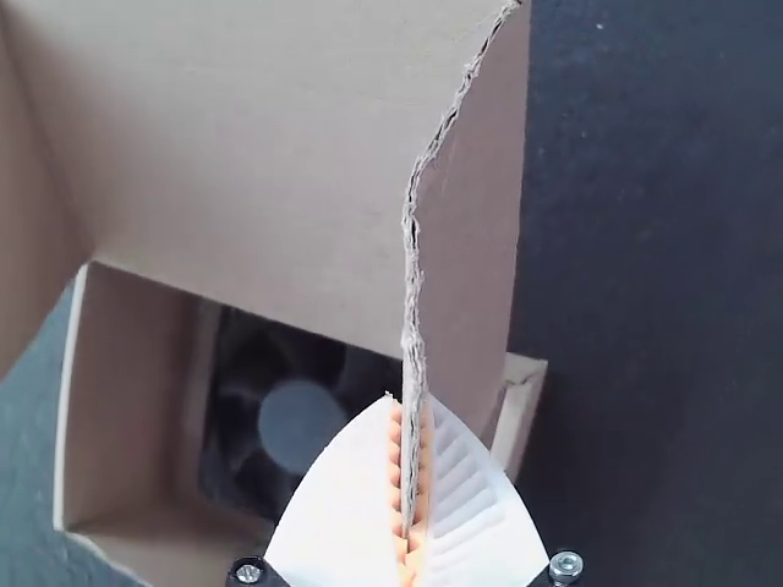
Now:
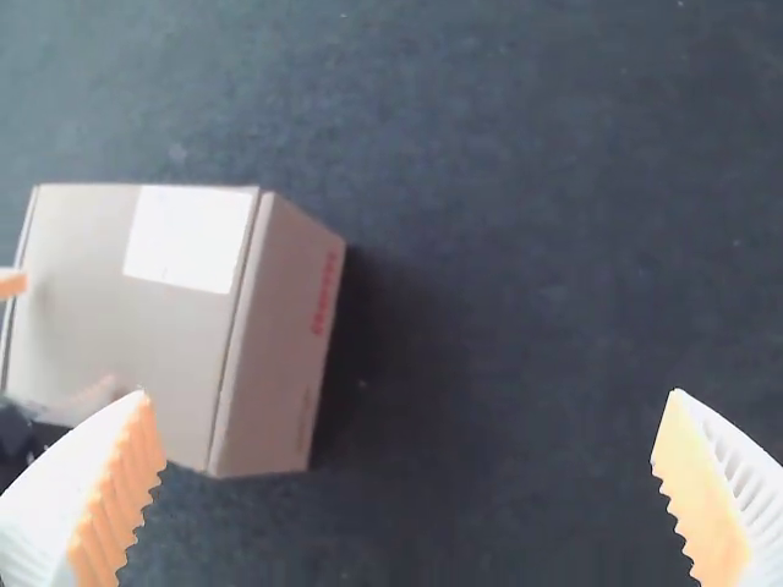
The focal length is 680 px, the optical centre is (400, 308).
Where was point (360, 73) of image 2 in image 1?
[623, 128]
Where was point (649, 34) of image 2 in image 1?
out of view
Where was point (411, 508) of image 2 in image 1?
out of view
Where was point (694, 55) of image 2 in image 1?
out of view
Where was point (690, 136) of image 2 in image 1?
out of view
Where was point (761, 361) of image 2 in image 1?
out of view
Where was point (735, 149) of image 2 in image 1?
out of view
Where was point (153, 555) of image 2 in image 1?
out of view
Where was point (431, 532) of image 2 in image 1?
out of view
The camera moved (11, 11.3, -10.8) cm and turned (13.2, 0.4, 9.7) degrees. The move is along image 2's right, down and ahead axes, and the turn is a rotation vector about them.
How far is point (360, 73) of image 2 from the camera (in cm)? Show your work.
Same point in image 1: (623, 128)
Lens distortion: too large to triangulate
Depth by eye ≈ 38.8 cm
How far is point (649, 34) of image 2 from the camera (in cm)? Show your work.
Same point in image 1: out of view, so can't triangulate
Depth by eye ≈ 33.6 cm
